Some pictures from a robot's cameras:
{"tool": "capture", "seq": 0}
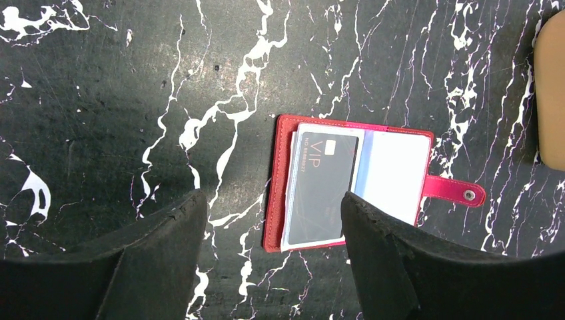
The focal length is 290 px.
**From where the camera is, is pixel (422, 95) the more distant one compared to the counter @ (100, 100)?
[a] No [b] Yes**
b

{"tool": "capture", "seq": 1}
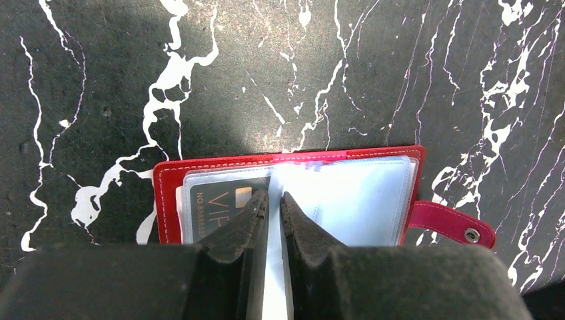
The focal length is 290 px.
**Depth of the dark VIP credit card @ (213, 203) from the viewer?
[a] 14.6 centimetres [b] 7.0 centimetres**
a

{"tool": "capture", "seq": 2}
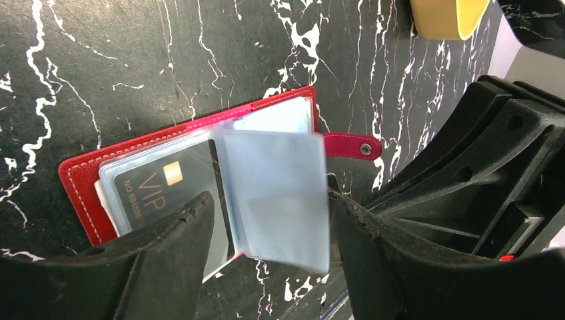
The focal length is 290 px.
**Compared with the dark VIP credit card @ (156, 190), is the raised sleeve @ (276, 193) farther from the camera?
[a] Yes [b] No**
a

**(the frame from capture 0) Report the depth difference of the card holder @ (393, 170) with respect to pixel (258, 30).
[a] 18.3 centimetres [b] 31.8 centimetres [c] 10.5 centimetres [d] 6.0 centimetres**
d

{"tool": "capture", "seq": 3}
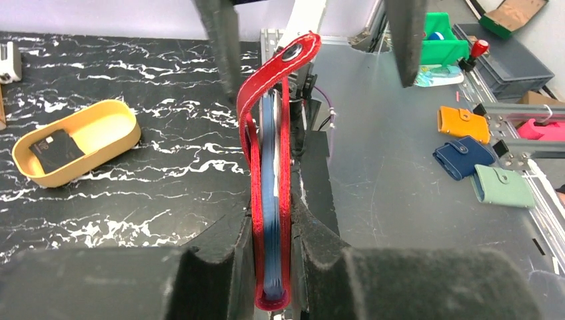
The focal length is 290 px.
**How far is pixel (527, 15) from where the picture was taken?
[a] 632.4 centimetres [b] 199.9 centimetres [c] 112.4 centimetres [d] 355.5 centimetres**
b

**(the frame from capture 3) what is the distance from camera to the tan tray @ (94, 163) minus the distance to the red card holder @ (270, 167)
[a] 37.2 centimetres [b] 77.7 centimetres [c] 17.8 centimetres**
a

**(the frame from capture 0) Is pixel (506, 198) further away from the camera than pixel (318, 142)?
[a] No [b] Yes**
b

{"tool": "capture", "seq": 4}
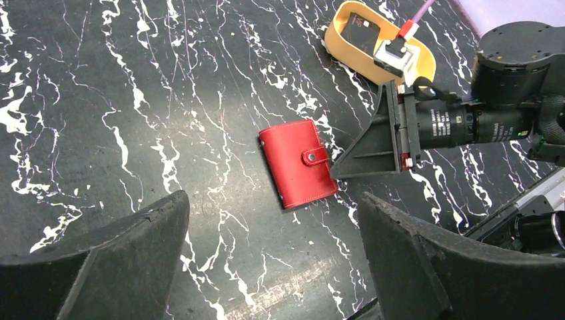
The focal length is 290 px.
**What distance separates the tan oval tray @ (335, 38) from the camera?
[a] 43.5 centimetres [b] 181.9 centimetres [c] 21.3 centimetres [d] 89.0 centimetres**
a

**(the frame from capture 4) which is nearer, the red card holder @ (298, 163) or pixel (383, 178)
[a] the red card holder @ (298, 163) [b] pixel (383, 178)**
a

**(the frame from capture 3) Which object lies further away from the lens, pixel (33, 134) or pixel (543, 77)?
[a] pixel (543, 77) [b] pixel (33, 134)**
a

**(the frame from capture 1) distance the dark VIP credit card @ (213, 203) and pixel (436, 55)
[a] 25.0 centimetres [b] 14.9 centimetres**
b

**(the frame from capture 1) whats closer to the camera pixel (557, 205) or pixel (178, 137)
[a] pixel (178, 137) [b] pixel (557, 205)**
a

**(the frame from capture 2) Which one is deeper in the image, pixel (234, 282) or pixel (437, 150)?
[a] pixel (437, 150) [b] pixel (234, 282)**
b

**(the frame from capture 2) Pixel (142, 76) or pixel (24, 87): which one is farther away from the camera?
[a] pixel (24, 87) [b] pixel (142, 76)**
b

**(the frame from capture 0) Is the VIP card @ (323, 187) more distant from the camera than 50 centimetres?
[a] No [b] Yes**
a

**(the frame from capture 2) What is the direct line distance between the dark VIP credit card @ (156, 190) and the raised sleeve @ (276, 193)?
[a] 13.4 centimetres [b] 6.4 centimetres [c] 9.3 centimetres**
b

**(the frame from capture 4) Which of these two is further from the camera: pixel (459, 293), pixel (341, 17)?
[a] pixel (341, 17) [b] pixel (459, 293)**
a

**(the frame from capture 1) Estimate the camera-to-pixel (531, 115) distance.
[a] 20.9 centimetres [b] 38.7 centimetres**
a

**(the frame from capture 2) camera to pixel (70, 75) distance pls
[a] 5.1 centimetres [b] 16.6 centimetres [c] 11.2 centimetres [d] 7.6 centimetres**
c

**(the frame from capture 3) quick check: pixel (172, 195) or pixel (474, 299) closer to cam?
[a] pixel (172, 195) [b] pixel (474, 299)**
b

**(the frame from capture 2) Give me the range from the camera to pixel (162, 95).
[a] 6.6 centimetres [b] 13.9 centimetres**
b

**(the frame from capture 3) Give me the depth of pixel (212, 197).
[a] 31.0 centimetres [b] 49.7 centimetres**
b

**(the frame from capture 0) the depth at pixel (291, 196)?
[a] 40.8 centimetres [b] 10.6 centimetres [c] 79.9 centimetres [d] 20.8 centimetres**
d

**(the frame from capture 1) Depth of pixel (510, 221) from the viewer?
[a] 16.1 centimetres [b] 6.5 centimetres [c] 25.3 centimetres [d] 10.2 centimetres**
c

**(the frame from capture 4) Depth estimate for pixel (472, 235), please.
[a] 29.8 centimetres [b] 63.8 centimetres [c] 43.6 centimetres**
c

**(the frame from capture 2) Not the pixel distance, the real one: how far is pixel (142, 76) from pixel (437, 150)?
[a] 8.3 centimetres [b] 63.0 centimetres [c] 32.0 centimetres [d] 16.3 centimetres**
d

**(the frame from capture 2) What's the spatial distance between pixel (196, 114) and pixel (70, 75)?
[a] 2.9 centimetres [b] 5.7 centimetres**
b

